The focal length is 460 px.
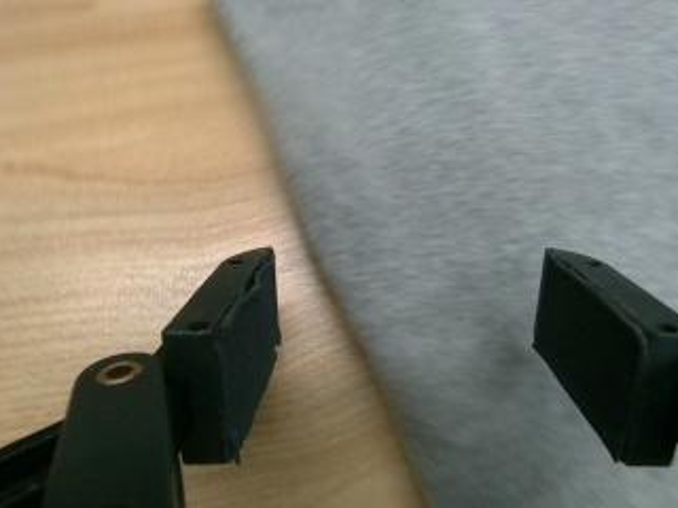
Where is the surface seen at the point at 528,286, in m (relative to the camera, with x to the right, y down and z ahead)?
(0.042, 0.007, 0.100)

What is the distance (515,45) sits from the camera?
0.472ft

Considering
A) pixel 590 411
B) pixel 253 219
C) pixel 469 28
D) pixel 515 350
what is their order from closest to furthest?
pixel 590 411 → pixel 515 350 → pixel 253 219 → pixel 469 28

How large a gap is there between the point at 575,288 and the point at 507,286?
0.02 meters

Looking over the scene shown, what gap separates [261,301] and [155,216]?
49mm

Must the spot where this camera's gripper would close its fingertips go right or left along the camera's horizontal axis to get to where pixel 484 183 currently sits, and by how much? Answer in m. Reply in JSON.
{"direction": "right", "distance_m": 0.020}

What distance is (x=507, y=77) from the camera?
0.14 m

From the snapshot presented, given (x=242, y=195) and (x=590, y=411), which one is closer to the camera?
(x=590, y=411)

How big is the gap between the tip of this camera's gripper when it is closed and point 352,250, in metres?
0.01

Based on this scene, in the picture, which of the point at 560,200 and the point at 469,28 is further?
the point at 469,28

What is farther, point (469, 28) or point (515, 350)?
point (469, 28)

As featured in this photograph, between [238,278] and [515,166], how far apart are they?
0.245 feet

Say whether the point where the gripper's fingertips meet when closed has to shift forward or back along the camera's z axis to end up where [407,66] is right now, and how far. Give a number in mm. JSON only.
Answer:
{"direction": "forward", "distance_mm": 19}

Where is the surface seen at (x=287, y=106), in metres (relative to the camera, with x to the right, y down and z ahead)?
(-0.014, -0.041, 0.130)

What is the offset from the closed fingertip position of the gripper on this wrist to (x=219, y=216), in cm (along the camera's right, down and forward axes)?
(-4.6, -1.7, 0.5)

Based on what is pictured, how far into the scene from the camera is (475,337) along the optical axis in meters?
0.10

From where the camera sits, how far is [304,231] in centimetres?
11.8

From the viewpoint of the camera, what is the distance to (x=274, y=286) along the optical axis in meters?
0.10

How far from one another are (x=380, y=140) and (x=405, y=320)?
45mm

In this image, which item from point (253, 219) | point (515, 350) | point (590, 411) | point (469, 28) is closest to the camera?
point (590, 411)

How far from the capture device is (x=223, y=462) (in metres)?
0.07

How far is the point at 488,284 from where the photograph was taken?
9.9 centimetres

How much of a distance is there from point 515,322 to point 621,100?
9.3 cm

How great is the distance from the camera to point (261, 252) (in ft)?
0.30

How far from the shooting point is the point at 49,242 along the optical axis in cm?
11.3

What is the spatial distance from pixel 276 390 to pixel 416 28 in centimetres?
11.3

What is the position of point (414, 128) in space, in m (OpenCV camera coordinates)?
(0.019, -0.032, 0.115)
